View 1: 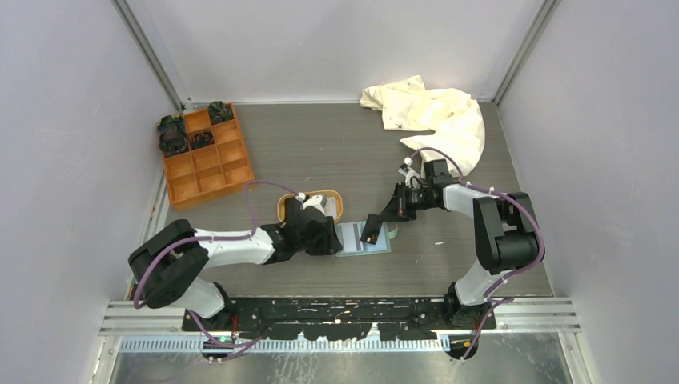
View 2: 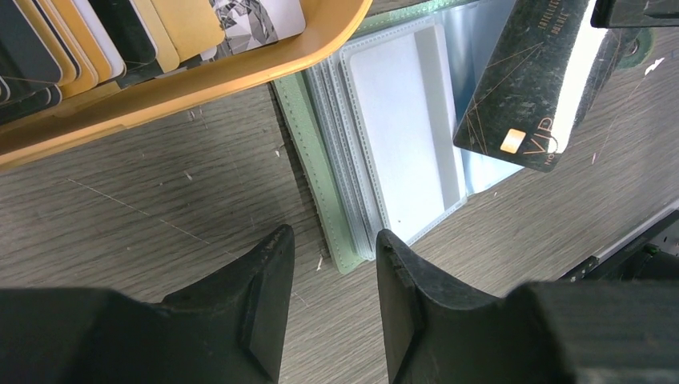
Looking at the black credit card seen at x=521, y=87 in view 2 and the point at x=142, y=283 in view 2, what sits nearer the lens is the point at x=142, y=283 in view 2.
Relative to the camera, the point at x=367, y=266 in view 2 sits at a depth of 18.0 cm.
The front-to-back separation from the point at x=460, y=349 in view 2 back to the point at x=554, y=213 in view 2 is 20.4 cm.
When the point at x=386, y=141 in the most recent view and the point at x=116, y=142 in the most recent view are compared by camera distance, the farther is the point at x=386, y=141 in the most recent view.
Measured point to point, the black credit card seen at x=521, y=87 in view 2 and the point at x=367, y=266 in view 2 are 11.0 cm apart.
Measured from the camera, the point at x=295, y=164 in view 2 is 14.4 cm away.
